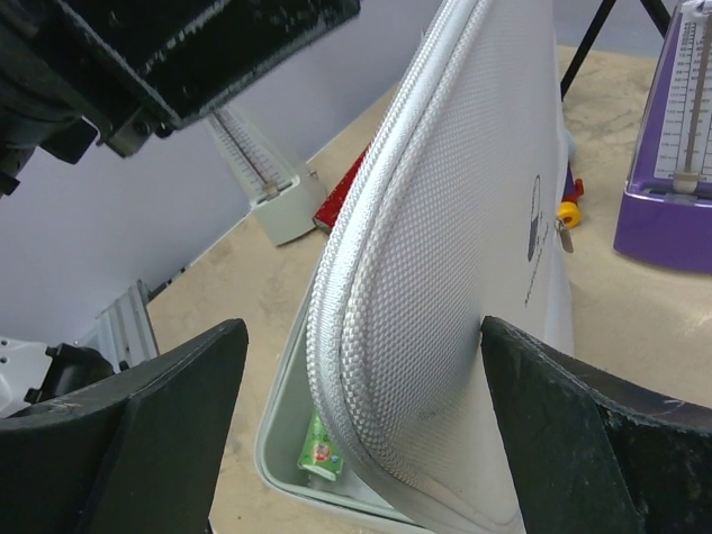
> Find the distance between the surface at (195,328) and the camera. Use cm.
61.6
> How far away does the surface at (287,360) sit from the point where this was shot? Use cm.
37.2
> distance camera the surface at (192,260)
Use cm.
78.0
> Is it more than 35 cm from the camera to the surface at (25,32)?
no
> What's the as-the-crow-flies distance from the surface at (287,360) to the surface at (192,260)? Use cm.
47.6
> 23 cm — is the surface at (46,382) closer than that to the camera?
no
